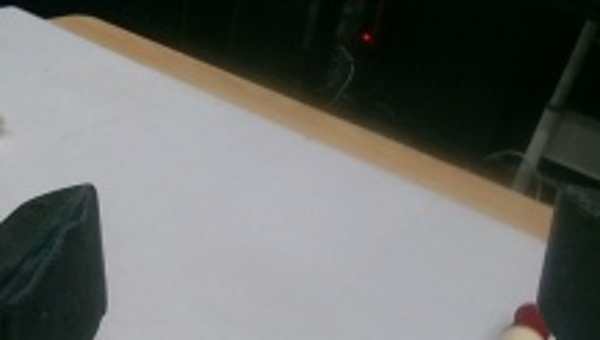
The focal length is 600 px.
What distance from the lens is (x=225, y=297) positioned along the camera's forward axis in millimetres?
315

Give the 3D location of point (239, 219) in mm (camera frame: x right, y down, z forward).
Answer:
(-39, 32, 381)

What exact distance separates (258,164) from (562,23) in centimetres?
141.2

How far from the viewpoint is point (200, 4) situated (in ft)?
5.245

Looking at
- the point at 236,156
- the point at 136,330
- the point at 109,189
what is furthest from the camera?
the point at 236,156

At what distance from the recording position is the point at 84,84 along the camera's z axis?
517 millimetres

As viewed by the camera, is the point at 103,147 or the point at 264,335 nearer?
the point at 264,335

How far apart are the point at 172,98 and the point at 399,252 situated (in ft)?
0.839

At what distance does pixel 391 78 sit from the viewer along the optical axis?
2116 mm

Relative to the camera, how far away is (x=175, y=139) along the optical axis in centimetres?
46.0

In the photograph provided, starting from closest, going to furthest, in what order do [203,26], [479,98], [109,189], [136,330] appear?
[136,330]
[109,189]
[203,26]
[479,98]

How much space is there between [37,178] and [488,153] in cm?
164.2

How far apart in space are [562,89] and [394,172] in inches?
48.33

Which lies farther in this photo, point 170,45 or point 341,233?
point 170,45

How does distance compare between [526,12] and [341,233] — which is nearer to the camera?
[341,233]

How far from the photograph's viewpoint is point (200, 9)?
5.259 feet

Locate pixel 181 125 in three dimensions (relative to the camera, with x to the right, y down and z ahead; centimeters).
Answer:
(-9.6, -3.5, 48.1)

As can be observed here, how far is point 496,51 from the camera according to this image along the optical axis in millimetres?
1777

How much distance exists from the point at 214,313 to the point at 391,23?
190.1 cm

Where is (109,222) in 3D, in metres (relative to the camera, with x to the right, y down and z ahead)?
(-0.115, 0.032, 0.354)

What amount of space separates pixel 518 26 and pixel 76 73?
1458 millimetres

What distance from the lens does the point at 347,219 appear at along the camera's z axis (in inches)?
15.92

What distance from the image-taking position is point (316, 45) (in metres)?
1.969
